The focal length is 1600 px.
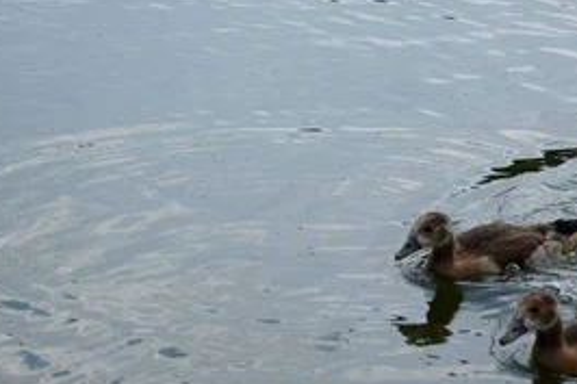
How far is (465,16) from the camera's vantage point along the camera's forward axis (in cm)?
1580

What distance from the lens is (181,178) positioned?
12.1 metres

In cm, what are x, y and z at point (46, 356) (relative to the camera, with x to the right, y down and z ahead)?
(-141, 96, 939)

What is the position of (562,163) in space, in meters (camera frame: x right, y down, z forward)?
(2.17, -0.22, 12.66)

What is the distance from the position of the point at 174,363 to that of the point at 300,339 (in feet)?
2.78

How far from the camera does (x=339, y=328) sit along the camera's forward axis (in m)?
10.0

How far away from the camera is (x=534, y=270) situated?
11.0 metres

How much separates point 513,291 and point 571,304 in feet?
1.36

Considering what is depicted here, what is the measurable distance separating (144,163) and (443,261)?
2.59 meters

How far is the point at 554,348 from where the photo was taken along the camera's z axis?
979 cm

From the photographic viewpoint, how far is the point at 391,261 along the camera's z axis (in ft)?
36.3

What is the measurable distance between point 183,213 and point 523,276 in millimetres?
2469

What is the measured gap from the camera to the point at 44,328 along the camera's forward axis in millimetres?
9711

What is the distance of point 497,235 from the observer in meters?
11.2

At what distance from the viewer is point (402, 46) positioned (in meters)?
14.9

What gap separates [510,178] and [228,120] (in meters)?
2.36

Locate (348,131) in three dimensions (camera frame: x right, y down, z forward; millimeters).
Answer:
(484, -492, 13009)
